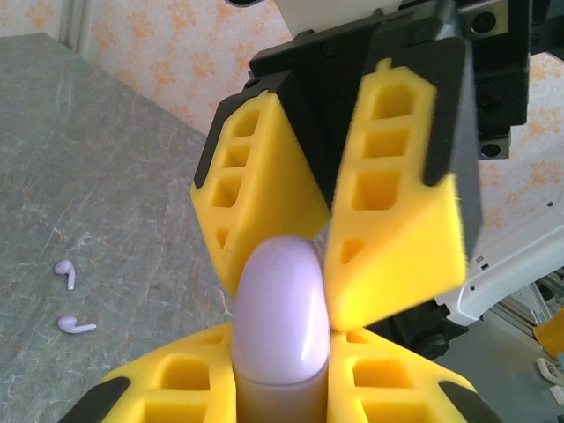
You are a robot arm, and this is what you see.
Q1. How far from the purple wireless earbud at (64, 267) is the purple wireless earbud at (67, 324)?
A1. 65 millimeters

